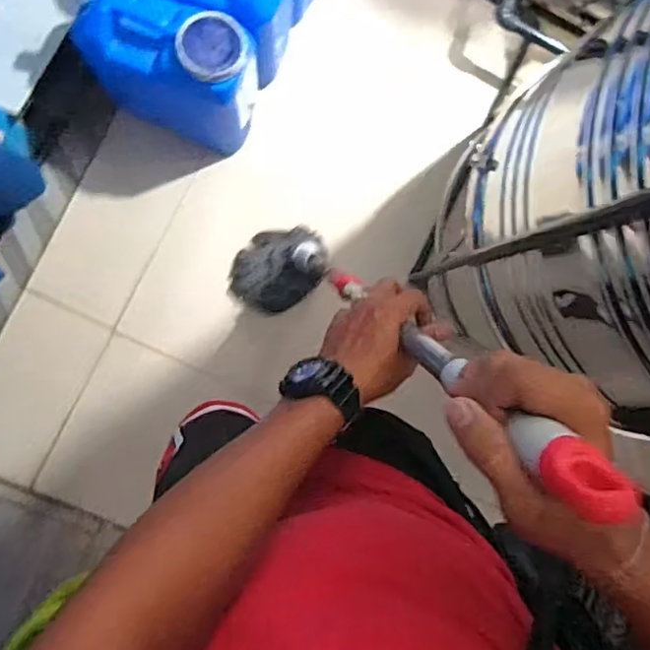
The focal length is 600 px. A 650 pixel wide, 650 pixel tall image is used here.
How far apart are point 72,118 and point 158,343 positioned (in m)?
0.577

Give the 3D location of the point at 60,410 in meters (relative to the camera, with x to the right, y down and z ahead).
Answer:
(-0.608, 0.192, 1.459)

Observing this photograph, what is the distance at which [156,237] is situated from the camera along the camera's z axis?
4.752 feet

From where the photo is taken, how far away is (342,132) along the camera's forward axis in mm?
1552

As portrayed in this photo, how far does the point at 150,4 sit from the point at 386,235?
0.727 m

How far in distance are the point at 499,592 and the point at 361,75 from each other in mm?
1399

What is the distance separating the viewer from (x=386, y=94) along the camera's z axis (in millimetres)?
1554

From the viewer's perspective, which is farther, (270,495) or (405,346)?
(405,346)

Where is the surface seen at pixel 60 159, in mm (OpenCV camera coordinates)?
(-628, -401, 1460)

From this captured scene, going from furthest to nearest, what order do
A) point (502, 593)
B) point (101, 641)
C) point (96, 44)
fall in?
1. point (96, 44)
2. point (502, 593)
3. point (101, 641)

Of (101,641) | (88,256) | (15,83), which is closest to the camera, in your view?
(101,641)

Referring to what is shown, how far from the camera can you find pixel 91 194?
141.7cm

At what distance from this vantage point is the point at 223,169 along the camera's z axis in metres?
1.479

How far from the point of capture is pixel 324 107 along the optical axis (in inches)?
60.94

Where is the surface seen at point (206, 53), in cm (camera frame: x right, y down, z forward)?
(-20.9, -48.3, 105.1)

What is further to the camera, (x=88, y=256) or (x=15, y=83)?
(x=88, y=256)

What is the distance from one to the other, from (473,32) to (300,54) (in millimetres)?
451

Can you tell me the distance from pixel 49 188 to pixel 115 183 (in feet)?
0.512

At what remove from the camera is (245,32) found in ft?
3.604

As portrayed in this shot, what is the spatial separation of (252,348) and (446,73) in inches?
34.35

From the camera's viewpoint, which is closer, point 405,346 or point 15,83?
point 405,346

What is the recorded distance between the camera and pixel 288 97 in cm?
152.7

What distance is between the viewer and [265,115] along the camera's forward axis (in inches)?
59.68
